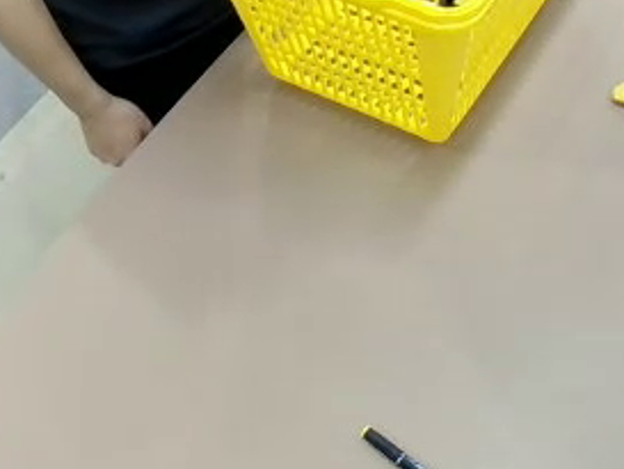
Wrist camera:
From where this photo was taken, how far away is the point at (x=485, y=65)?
68.6 cm, roughly.

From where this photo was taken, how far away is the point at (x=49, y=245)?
181.0 cm, roughly.

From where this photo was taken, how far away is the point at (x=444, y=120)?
67.1 cm, roughly.

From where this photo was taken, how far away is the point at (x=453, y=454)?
56.8 cm, roughly.

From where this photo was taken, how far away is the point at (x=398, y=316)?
63.1 cm, roughly.

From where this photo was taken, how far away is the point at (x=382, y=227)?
67.5 cm, roughly.

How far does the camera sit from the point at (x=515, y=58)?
I'd estimate 76.1 cm.

